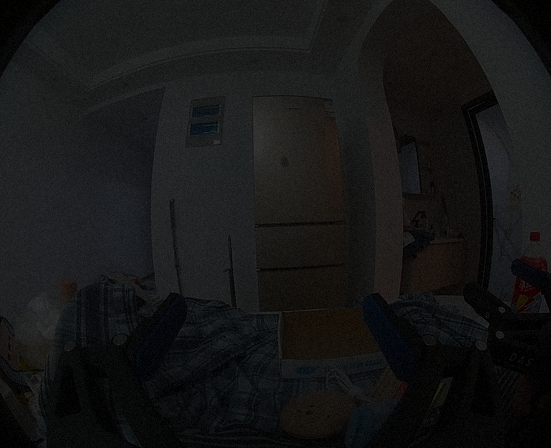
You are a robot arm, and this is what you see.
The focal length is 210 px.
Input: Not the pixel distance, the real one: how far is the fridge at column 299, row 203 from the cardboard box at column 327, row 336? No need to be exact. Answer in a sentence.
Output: The distance from the fridge at column 299, row 203 to the cardboard box at column 327, row 336 is 34 inches.
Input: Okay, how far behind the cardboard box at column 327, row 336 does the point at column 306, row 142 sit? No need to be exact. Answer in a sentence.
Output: Taking the cardboard box at column 327, row 336 as the reference, the point at column 306, row 142 is farther away by 31 inches.
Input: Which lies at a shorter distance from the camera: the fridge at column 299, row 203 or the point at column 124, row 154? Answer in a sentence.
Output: Weighing the fridge at column 299, row 203 against the point at column 124, row 154 for camera distance, the nearer is the fridge at column 299, row 203.
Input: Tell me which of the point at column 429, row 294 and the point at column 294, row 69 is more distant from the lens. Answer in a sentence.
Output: In terms of distance to the camera, between the point at column 429, row 294 and the point at column 294, row 69 the larger belongs to the point at column 294, row 69.
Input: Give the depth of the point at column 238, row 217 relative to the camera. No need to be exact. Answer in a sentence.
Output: Measured from the camera, the point at column 238, row 217 is 66 inches away.
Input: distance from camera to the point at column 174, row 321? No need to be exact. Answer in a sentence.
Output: Along the camera's viewing axis, the point at column 174, row 321 is 3 inches out.
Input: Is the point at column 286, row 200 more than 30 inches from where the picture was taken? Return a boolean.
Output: True
